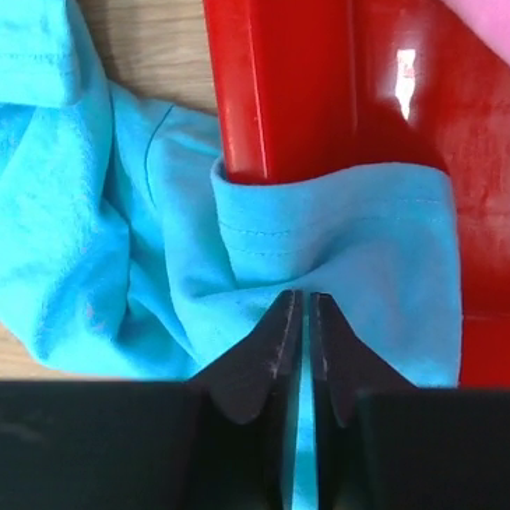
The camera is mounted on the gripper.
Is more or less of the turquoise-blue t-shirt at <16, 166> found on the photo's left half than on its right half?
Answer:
More.
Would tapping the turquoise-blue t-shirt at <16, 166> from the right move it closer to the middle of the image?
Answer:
No.
